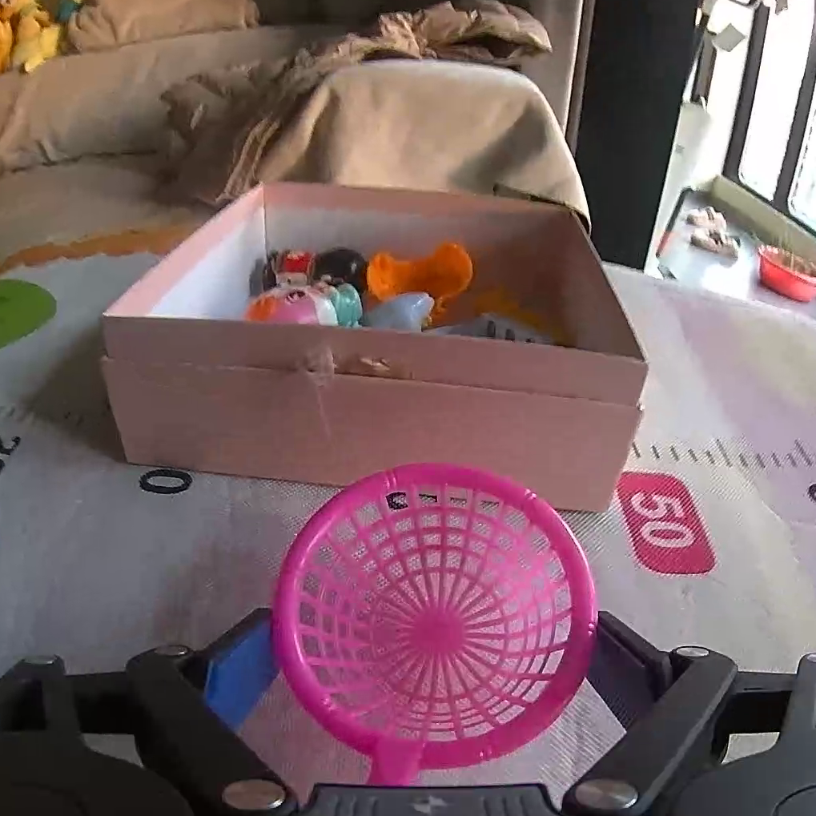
> Tell me if the pink plastic strainer located at [435, 618] would slide into a 3.9 inches opening without touching the sides. Reply YES or NO.
YES
> Between the pink plastic strainer located at [435, 618] and the crumpled blanket located at [358, 49], what's the distance, in inches? Leave out the unit.
29.6
> What's the range from the camera to the open pink cardboard box located at [343, 426], in inches? Leave out the unit.
8.2
